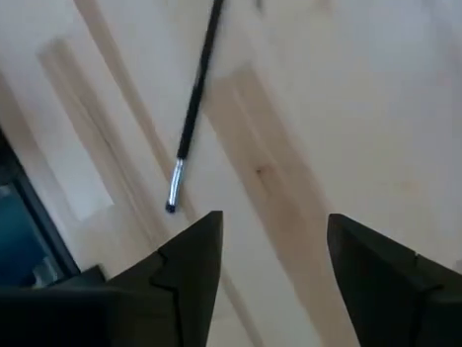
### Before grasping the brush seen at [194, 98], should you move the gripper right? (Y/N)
N

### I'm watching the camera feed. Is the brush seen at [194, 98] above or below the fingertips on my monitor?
above

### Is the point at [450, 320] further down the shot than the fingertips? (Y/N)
Y

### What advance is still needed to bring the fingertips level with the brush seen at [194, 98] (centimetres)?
around 10.0 centimetres

